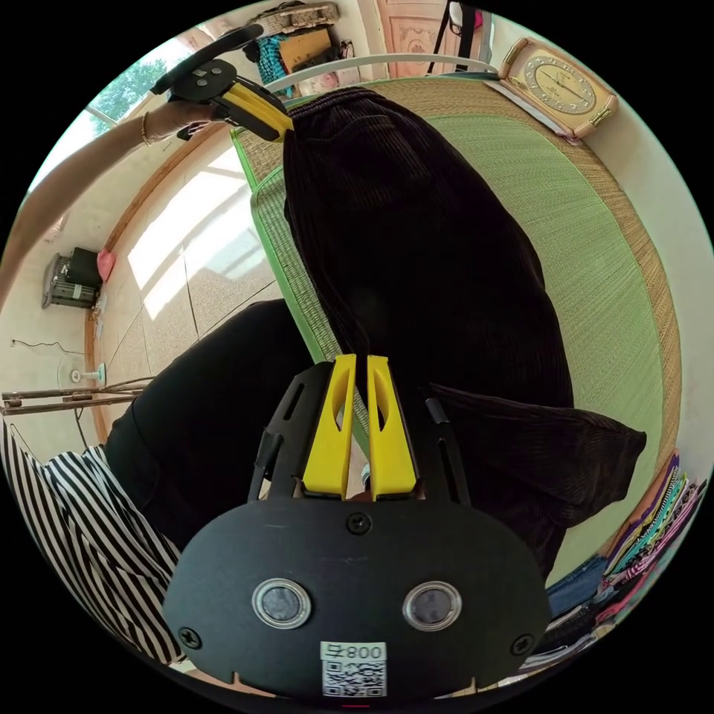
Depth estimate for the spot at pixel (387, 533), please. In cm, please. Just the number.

4.2

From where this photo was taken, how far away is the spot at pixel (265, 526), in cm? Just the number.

4.2

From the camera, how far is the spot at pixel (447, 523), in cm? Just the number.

4.3

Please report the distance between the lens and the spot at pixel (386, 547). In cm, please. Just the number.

4.0

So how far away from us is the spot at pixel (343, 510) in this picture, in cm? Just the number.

4.7

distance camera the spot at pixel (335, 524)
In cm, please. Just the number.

4.4

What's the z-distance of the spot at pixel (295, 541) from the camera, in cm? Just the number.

4.0

